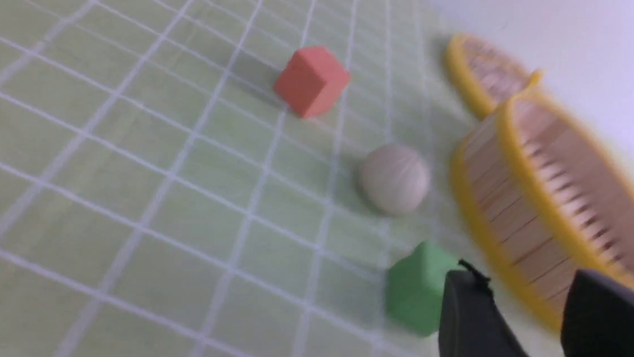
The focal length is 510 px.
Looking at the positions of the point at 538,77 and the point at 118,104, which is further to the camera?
the point at 538,77

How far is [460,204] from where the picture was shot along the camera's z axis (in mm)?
413

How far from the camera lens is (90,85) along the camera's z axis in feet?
0.921

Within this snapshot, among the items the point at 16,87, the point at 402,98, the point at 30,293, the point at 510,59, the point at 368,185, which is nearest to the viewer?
the point at 30,293

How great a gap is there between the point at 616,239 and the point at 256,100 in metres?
0.388

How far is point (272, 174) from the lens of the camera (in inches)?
12.32

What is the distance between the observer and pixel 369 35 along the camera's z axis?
527mm

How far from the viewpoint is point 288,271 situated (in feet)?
0.893

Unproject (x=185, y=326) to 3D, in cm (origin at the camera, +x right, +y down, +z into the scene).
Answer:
(-5.7, 6.4, 22.1)

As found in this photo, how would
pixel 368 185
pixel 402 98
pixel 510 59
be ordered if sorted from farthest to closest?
pixel 510 59
pixel 402 98
pixel 368 185

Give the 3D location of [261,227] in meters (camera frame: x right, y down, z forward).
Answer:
(-0.031, 0.027, 0.280)

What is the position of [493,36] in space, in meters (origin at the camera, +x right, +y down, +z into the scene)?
(0.269, -0.216, 0.768)

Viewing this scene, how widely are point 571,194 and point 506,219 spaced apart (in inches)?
7.27

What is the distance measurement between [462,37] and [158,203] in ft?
1.544

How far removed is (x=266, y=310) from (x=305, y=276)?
0.035 meters

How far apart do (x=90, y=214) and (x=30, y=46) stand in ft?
0.367

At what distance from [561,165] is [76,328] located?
497mm

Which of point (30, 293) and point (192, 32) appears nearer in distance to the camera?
point (30, 293)

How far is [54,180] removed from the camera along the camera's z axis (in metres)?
0.231

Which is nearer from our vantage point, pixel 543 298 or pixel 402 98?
pixel 543 298

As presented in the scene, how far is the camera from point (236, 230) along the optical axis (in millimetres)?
270

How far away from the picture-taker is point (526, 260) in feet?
1.245

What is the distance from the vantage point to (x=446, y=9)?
0.740 meters
